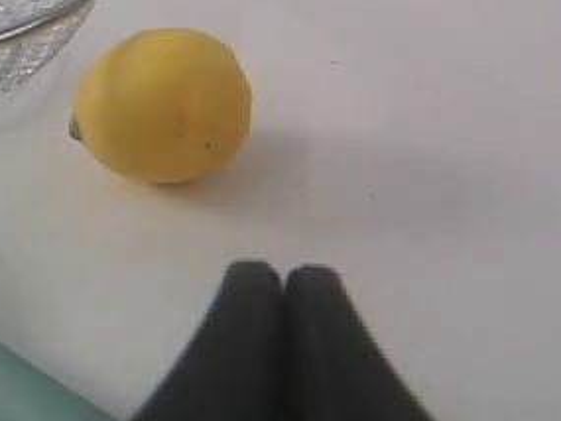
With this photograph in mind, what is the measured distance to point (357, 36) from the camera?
0.458 metres

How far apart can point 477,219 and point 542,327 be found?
2.06 inches

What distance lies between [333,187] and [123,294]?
0.308 feet

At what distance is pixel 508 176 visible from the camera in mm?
392

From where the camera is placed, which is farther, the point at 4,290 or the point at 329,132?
the point at 329,132

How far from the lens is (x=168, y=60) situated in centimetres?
34.0

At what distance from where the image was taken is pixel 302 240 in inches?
14.02

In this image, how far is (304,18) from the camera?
467mm

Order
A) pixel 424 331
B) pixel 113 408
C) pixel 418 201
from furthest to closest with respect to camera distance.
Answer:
pixel 418 201, pixel 424 331, pixel 113 408

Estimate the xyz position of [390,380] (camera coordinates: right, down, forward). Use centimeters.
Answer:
(1.0, 1.5, 8.9)

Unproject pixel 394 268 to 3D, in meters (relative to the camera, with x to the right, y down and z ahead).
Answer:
(0.040, 0.020, 0.350)

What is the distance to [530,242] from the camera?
1.196 feet

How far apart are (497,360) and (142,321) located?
115 millimetres

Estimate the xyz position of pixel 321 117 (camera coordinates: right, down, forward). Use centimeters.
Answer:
(1.8, -4.0, 41.1)

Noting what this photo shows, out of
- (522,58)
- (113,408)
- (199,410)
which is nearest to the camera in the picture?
(199,410)

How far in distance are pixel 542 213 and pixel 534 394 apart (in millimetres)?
85

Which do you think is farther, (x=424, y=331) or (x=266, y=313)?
(x=424, y=331)

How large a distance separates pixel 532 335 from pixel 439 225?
5.6cm

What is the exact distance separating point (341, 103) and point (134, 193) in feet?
0.340

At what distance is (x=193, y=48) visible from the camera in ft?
1.135

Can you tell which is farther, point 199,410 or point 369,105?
point 369,105

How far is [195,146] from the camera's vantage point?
0.345 m

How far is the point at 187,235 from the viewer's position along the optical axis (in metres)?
0.355
